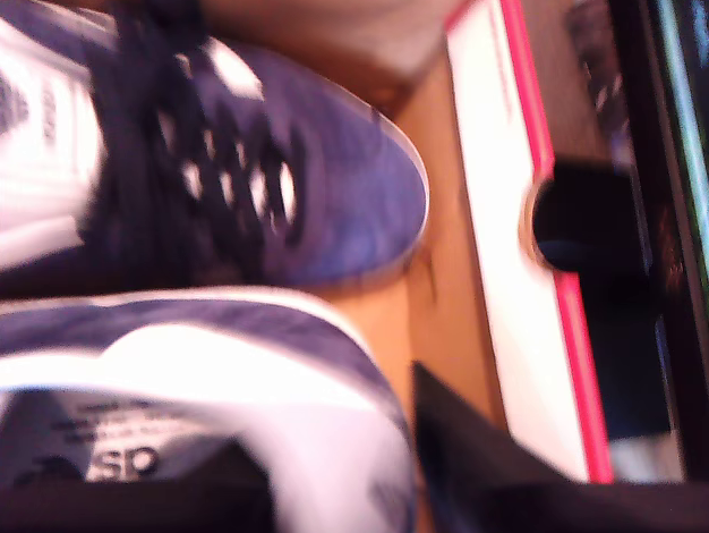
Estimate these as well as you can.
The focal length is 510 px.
What is the distance between the camera and the box @ [494, 211]? A rough figure will do.
21 centimetres
camera to the point at [290, 179] distance pls
A rough figure will do.
19 centimetres
Estimate, in the real 3D scene, the distance from the point at [170, 121] to the box @ [494, 211]. A rough figure will do.
13 centimetres
Which one is less deep in the scene, the point at [617, 434] or the point at [660, 251]?
the point at [660, 251]
Need to know if the point at [489, 75] is further from the camera than the point at [170, 121]. Return a boolean.
true
Compute the depth of the point at [340, 116] in camera coordinates. A rough figure will do.
22 centimetres
Find the distance between the point at [348, 235] and the camera. A rough figure will do.
21 centimetres
